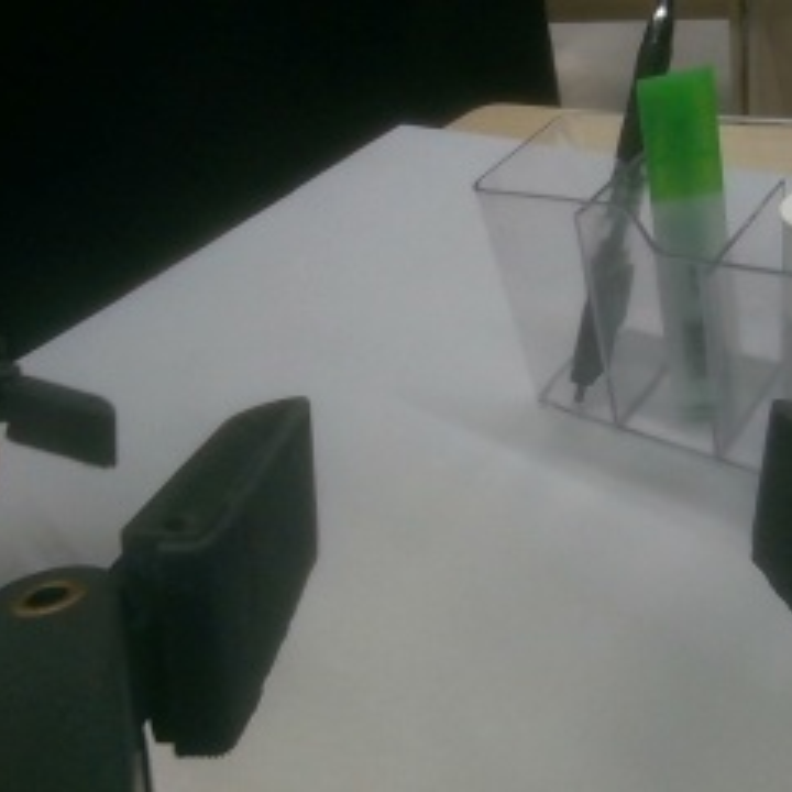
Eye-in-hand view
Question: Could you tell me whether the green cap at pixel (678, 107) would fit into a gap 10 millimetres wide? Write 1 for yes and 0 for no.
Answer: 0

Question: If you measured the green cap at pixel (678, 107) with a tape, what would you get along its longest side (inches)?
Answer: I'd put the green cap at pixel (678, 107) at 1.5 inches.

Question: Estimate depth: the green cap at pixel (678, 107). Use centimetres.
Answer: Maybe 22.9 centimetres.

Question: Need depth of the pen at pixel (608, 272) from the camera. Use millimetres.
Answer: 230 millimetres from the camera.

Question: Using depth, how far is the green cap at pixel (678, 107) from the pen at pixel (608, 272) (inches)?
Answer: 2.3 inches

